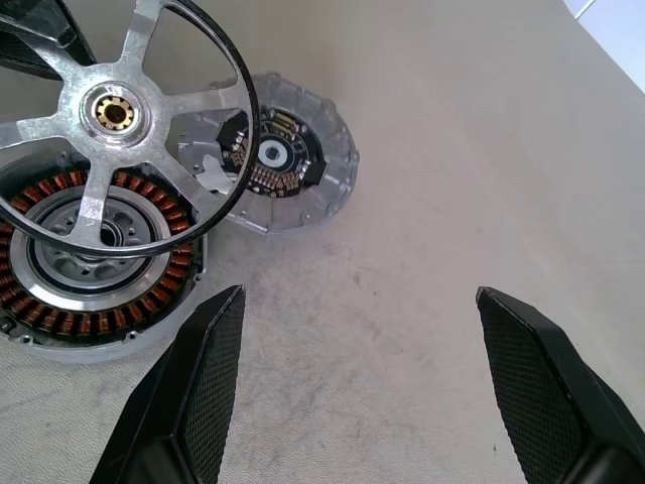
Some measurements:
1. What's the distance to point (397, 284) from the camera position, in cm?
23.4 centimetres
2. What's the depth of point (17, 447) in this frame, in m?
0.145 metres
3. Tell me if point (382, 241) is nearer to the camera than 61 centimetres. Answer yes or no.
yes
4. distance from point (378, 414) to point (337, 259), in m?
0.084 metres
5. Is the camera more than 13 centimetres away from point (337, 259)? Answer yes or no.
yes
